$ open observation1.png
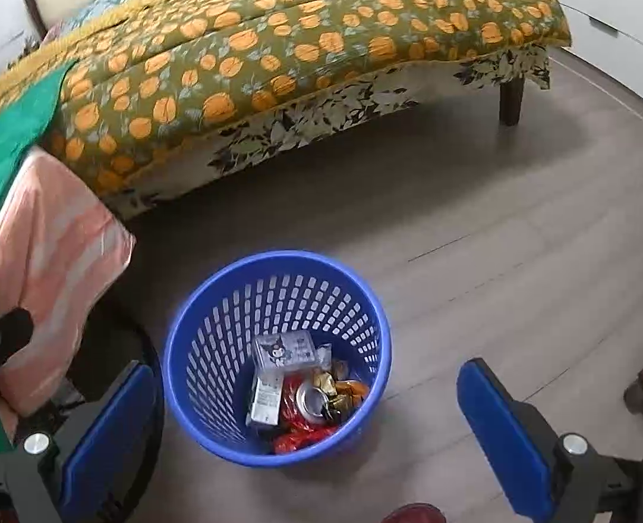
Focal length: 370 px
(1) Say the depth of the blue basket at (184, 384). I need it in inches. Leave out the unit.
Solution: 15.2
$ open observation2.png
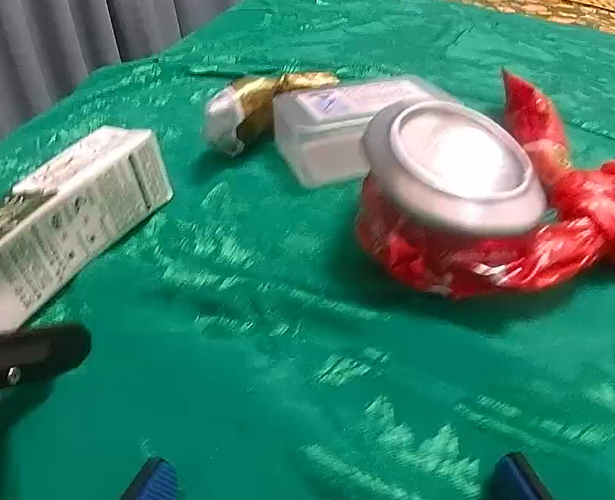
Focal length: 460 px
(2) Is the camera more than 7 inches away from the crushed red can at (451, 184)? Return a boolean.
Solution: false
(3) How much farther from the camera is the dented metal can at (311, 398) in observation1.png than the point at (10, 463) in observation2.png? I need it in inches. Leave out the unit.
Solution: 15.1
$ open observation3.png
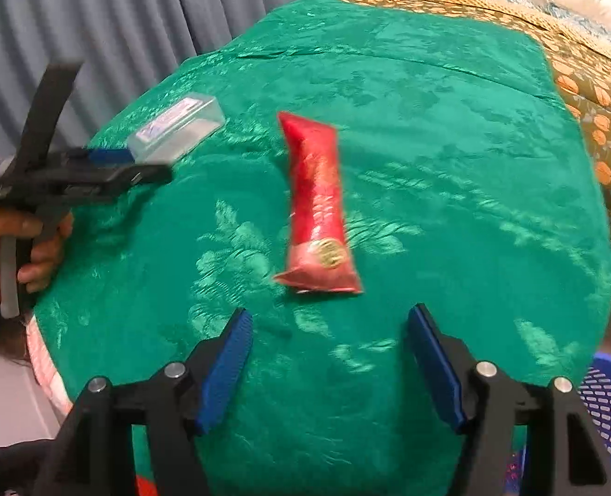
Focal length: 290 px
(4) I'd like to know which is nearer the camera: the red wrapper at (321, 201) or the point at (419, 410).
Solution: point at (419, 410)
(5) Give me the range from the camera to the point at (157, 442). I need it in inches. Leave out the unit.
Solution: 1.9
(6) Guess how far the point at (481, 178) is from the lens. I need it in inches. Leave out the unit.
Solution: 6.3
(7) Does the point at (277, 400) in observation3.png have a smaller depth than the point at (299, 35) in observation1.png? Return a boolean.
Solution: true
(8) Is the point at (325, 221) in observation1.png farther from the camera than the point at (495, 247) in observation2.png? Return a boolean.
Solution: true
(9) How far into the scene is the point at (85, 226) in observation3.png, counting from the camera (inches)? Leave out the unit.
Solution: 8.4
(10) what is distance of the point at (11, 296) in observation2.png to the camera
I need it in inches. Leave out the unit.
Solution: 6.3
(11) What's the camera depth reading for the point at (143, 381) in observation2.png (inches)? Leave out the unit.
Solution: 5.5
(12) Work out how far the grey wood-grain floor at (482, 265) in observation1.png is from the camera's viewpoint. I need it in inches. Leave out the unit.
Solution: 27.1
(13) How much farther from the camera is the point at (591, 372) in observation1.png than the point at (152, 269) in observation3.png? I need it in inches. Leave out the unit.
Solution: 13.7
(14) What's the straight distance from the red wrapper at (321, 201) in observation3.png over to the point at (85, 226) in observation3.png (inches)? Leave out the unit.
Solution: 9.2
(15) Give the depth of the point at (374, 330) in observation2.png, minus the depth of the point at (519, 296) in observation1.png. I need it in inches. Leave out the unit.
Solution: -19.2
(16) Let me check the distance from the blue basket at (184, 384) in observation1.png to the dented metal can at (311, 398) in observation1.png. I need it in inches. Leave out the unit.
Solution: 7.6
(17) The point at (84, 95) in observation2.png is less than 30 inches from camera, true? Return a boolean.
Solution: true
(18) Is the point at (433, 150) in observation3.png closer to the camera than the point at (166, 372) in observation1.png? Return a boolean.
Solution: true
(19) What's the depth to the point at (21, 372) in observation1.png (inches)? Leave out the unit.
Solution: 11.2
